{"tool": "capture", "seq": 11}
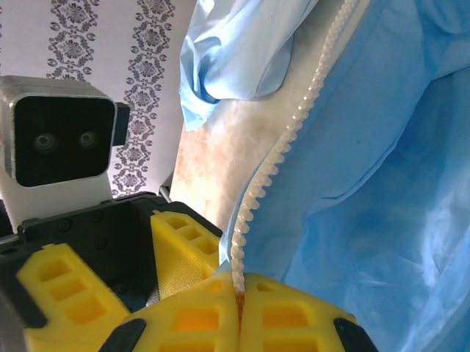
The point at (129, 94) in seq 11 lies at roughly 0.584 m from the camera.
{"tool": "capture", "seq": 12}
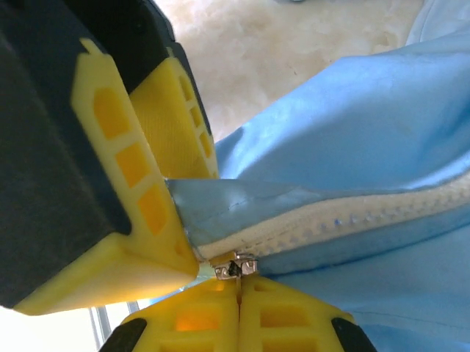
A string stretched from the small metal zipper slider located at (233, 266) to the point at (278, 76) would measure 0.205 m.
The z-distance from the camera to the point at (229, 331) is 0.060 m.
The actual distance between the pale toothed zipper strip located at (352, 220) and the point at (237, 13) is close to 0.276 m.
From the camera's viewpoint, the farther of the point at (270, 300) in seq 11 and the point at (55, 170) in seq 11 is the point at (55, 170) in seq 11.
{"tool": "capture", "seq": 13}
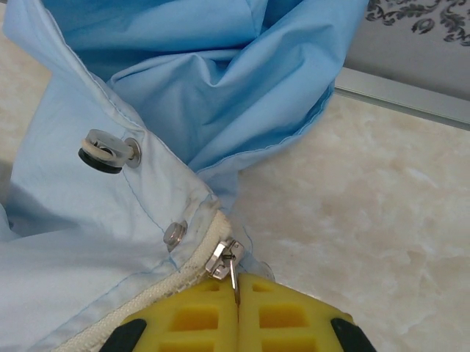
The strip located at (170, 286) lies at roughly 0.084 m from the camera.
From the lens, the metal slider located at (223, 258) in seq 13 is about 0.084 m away.
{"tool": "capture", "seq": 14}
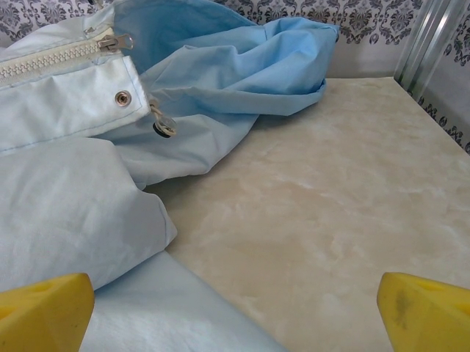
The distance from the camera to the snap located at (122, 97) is 0.204 m.
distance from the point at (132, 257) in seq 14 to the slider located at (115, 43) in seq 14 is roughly 0.153 m
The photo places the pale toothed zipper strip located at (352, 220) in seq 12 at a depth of 0.091 m.
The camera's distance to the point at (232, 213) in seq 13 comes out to 0.225 m.
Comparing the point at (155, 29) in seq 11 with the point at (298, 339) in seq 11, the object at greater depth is the point at (155, 29) in seq 11.
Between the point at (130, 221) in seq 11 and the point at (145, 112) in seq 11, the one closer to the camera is the point at (130, 221) in seq 11.
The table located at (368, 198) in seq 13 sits 0.230 m from the camera.
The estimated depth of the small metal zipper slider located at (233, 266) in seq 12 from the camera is 0.087 m.
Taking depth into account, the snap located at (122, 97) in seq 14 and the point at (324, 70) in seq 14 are 0.216 m apart.
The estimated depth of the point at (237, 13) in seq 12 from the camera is 0.294 m.
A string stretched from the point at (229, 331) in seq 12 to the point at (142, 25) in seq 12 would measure 0.096 m.
